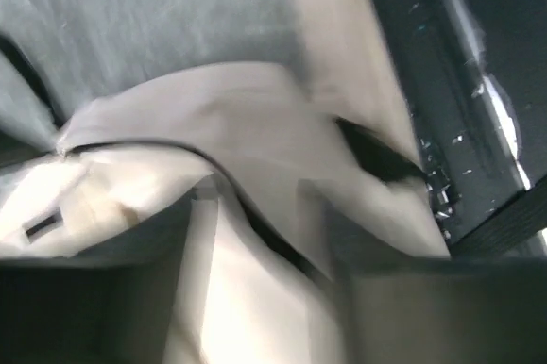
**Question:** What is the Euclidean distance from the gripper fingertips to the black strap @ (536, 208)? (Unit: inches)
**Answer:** approx. 8.3in

